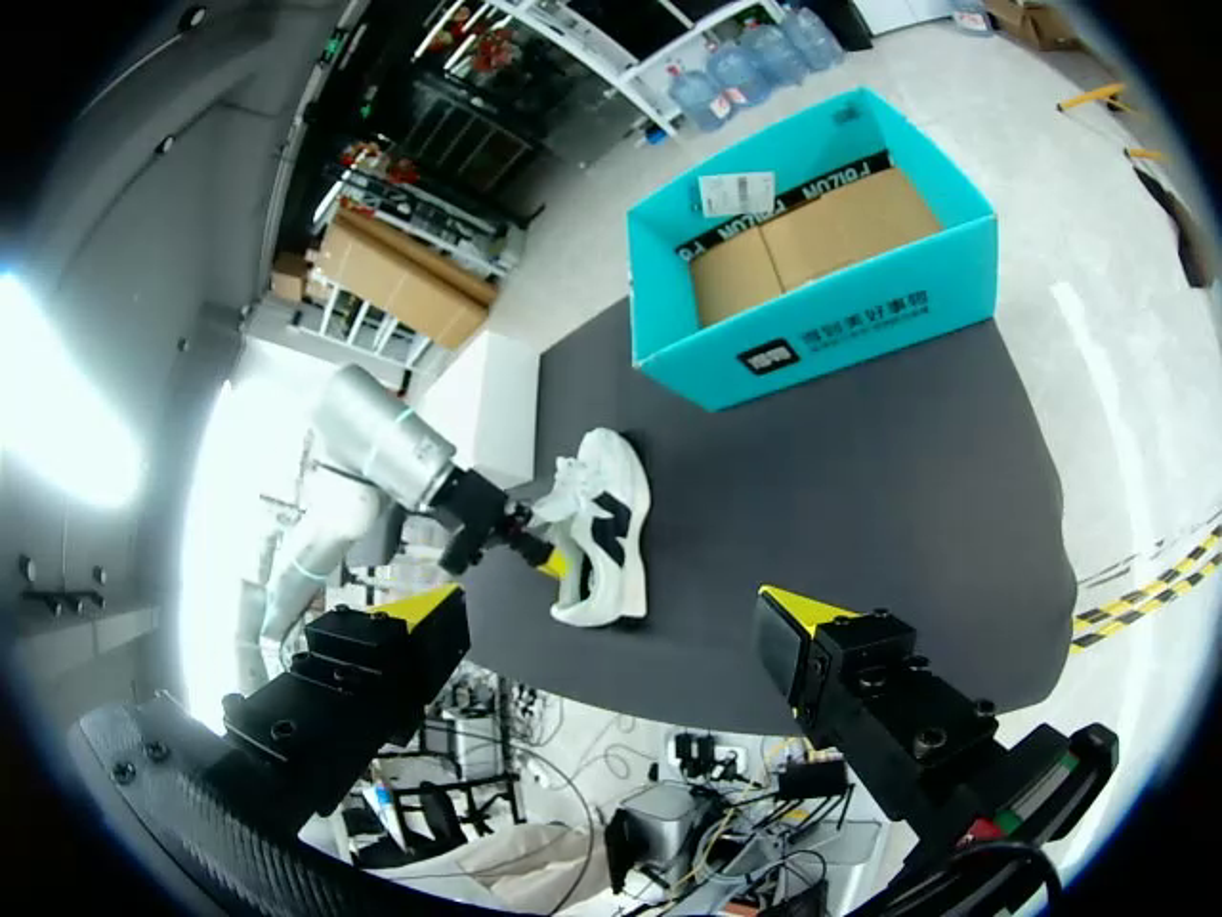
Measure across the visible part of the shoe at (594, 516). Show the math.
Actual span: about 25.7 cm
Edge pixels: (581, 443), (613, 620)
Span in the image = sqrt((613 - 581)^2 + (620 - 443)^2) = 180 px
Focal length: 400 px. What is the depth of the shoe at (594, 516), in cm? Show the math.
Depth = focal length * actual span / span in the image = 400 * 25.7 / 180 = 57.1 cm
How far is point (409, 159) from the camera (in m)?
2.57
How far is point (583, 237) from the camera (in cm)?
254.5
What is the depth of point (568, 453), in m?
0.73
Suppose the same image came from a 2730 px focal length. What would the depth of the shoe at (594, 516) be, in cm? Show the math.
Depth = focal length * actual span / span in the image = 2730 * 25.7 / 180 = 389.8 cm
